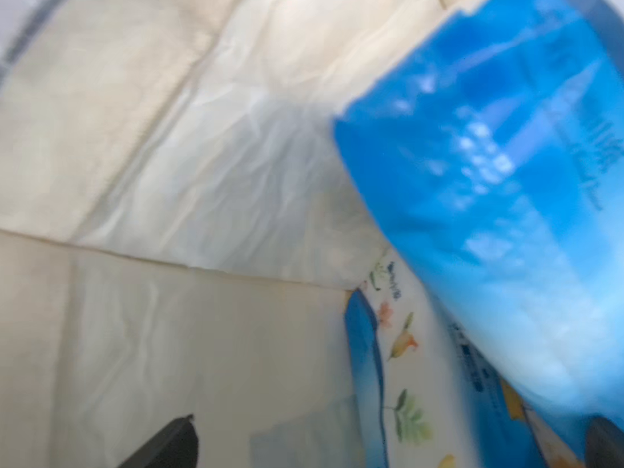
**Question:** Report the depth value at the tissues at x=530, y=214.
**Answer:** 0.061 meters

**Question:** Tell me if point x=92, y=246 is beyond 0.06 meters from the camera.
**Answer:** yes

**Question:** Any idea how far the tissues at x=530, y=214 is from point x=206, y=436?
**Answer:** 0.121 meters

